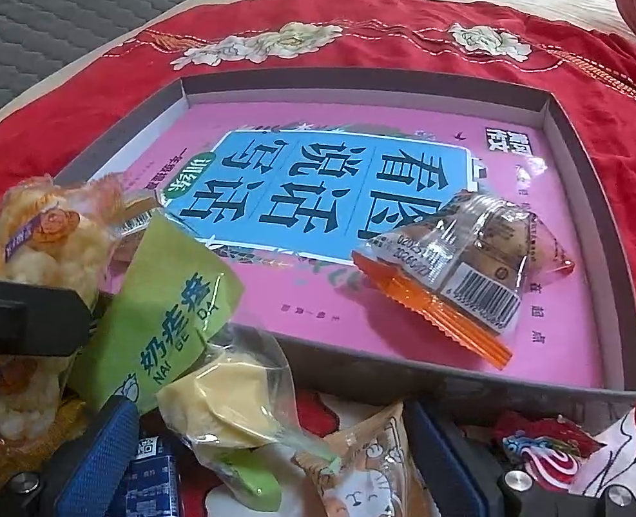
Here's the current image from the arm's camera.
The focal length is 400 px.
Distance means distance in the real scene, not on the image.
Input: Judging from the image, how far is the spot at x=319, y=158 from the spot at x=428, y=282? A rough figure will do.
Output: 5 inches.
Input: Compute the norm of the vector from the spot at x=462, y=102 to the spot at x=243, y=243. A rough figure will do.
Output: 7 inches.
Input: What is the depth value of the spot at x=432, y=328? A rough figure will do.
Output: 6 inches.
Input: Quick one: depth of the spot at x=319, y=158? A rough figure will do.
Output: 9 inches.
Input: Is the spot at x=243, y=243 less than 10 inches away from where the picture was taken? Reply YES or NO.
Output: YES.
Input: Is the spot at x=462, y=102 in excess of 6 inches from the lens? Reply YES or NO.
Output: YES.
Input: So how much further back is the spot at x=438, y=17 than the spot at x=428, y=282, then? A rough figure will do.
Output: 11 inches.
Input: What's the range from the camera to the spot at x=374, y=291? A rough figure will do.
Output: 6 inches.
